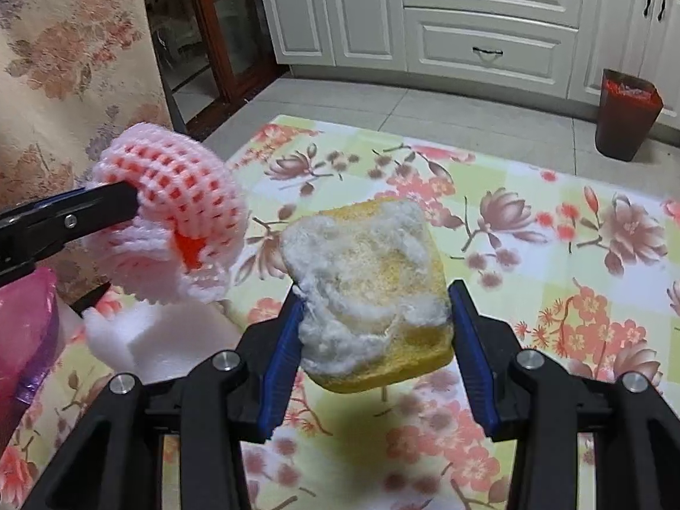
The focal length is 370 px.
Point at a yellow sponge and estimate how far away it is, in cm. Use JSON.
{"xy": [374, 292], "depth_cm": 11.2}
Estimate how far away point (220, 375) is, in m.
0.070
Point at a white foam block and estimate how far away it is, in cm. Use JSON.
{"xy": [143, 338], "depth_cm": 18.6}
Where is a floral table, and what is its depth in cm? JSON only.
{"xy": [646, 263], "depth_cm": 24.3}
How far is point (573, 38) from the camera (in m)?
1.177
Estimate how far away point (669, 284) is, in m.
0.225
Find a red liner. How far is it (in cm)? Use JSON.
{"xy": [631, 92], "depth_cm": 107.0}
